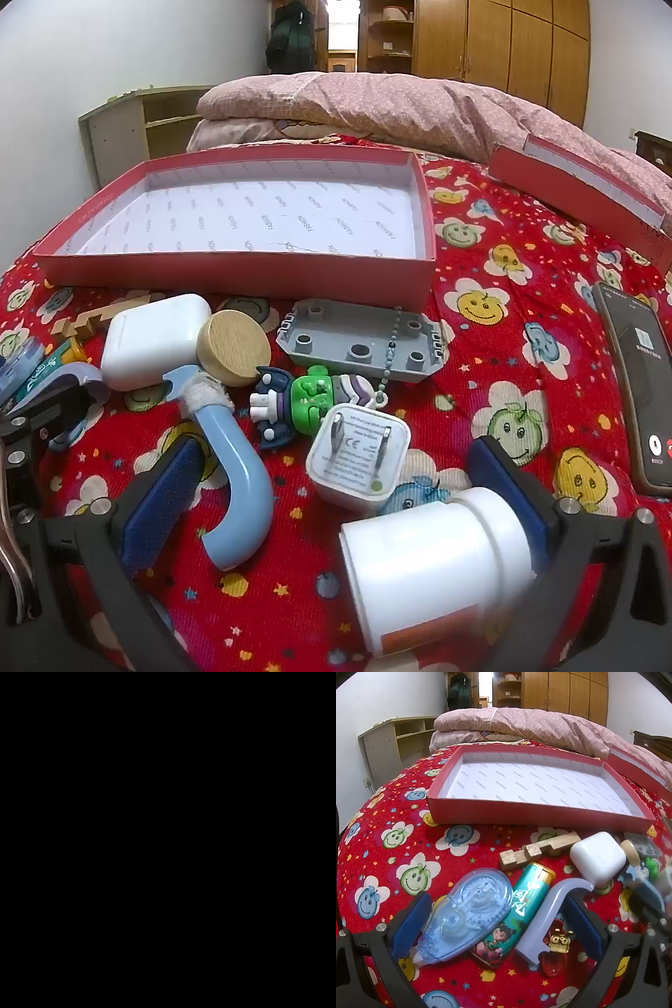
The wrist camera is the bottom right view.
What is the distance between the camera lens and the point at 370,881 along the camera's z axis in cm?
10.2

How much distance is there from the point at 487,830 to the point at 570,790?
140mm

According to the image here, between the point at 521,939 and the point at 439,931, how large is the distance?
0.167ft

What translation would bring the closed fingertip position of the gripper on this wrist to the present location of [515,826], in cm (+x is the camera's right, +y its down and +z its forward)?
(1.7, -5.5, 2.6)

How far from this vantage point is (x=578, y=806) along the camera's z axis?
0.604 feet

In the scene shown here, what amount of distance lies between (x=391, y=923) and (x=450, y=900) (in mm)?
43

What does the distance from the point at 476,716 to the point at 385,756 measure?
0.87 metres

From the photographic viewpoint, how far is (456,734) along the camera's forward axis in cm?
63.1

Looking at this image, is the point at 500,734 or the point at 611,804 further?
the point at 500,734

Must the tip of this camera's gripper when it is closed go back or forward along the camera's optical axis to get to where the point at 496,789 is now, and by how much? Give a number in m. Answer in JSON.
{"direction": "forward", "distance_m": 0.067}

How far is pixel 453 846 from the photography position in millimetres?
136

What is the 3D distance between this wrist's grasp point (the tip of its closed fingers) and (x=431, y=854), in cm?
6.5

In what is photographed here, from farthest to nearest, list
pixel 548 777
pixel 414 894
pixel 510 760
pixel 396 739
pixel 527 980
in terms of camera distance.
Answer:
pixel 396 739, pixel 510 760, pixel 548 777, pixel 414 894, pixel 527 980

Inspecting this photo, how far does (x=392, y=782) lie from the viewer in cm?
22.5

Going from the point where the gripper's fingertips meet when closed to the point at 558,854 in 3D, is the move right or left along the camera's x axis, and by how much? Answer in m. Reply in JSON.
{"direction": "right", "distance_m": 0.055}

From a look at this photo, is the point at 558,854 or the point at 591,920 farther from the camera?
the point at 558,854

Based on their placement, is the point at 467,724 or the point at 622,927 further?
the point at 467,724

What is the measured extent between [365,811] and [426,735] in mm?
2005

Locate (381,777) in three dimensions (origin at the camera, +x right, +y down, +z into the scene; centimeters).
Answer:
(-104.9, -57.1, 98.6)

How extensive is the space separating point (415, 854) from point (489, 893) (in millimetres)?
81

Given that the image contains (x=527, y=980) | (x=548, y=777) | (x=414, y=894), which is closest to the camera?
(x=527, y=980)

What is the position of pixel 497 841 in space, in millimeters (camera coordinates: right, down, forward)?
(-6, 1, 142)

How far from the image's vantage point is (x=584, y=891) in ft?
0.33

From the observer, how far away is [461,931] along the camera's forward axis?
0.08 m

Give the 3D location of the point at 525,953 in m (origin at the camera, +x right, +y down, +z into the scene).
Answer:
(0.012, 0.062, 0.070)

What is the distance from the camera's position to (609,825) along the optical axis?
14.7 cm

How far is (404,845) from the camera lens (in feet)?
0.44
